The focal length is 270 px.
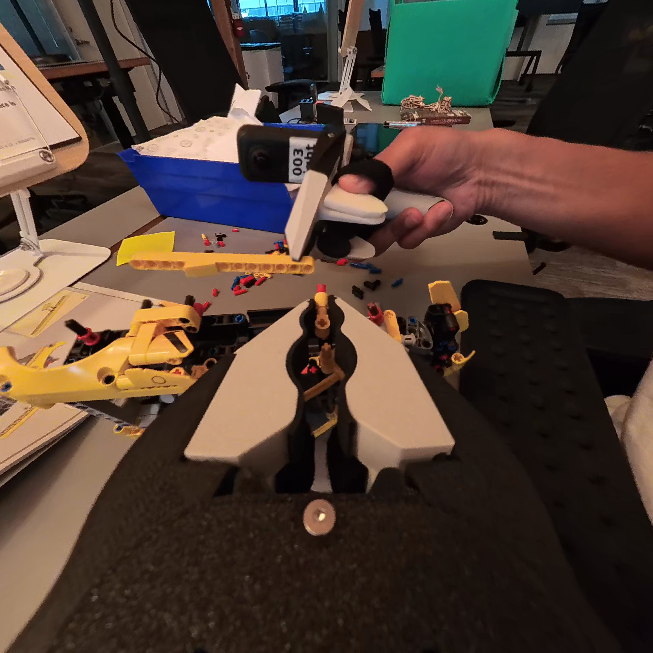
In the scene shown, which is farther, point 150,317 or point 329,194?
point 329,194

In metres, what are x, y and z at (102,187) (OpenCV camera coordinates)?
(-1.984, -1.228, 2.427)

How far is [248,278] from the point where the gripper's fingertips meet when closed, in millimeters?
227

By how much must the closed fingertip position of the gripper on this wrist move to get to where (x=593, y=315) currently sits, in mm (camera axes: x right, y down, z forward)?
(303, 2, 157)

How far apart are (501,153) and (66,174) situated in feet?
12.468

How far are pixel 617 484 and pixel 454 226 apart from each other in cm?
21.5

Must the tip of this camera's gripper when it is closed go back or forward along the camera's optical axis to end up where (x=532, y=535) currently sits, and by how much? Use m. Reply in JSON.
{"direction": "back", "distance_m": 0.102}

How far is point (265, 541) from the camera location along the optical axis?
1.83 inches

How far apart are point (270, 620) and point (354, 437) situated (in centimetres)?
3.8

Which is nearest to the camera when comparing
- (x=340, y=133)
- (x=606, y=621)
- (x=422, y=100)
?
(x=606, y=621)

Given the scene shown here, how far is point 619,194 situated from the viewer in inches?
8.54

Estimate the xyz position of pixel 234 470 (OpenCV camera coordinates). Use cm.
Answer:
(-2.1, 3.2, 6.2)

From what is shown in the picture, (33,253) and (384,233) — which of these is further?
(33,253)

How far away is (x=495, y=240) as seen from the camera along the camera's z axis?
393 millimetres

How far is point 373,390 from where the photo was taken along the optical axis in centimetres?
8.1

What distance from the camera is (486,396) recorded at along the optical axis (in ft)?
0.696

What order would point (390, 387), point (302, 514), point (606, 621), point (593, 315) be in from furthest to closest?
point (593, 315) → point (606, 621) → point (390, 387) → point (302, 514)

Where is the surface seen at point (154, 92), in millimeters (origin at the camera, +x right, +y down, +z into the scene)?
(-2324, -3160, 3703)

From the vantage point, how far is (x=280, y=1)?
487.6 cm

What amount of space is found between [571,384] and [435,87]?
47.68 inches

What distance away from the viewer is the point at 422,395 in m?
0.079

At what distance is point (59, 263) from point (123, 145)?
2.118 m

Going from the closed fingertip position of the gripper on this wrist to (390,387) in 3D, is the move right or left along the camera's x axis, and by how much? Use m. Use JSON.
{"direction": "right", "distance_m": 0.019}

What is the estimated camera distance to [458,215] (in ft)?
0.783

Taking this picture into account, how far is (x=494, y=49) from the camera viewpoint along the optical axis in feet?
2.895

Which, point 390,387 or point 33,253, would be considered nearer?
point 390,387

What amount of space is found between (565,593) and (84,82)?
231.4 centimetres
